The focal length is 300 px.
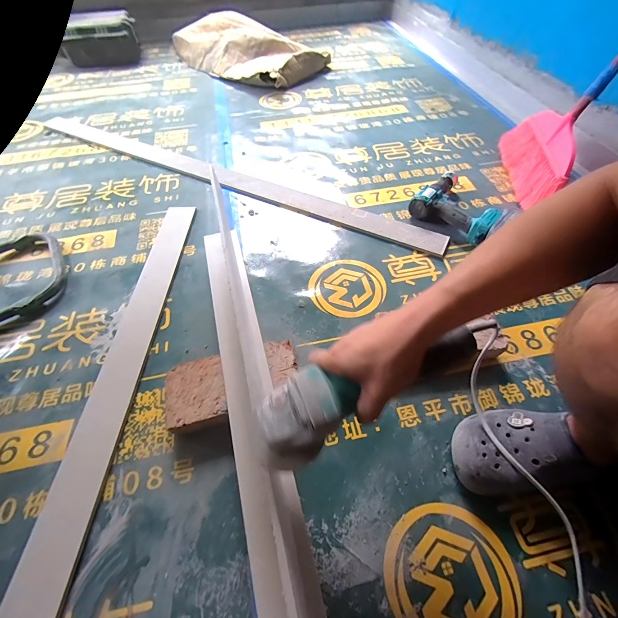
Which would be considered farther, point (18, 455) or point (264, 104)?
point (264, 104)

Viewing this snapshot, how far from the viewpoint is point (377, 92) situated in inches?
47.23

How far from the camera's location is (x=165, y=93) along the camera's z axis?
1236 mm

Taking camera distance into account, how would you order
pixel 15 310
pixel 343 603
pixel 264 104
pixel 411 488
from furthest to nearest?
pixel 264 104 → pixel 15 310 → pixel 411 488 → pixel 343 603

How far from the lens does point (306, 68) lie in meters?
1.244

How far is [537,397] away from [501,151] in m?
0.770

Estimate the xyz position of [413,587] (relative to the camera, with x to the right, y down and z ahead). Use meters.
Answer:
(0.134, 0.357, 0.386)

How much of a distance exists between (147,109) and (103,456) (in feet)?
4.046

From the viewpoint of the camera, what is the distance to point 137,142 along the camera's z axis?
3.362 feet

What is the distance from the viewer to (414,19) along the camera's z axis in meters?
1.520

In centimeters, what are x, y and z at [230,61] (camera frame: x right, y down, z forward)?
(-34.3, -108.4, 132.0)

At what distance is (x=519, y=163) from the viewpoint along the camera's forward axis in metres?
0.821

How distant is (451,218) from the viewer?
28.76 inches

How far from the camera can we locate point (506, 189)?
84.5 centimetres

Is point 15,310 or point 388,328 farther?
point 15,310

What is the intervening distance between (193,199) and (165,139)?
37.0cm

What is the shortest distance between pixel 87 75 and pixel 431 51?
1587 mm

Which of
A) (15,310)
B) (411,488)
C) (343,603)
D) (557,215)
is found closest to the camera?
(557,215)

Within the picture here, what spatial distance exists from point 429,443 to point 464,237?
0.497 m

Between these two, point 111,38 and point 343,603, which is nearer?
point 343,603

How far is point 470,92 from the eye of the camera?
117.3 centimetres

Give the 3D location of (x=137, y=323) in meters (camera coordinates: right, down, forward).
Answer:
(-0.360, 0.030, 0.630)

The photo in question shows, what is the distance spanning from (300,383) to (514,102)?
130.9 centimetres
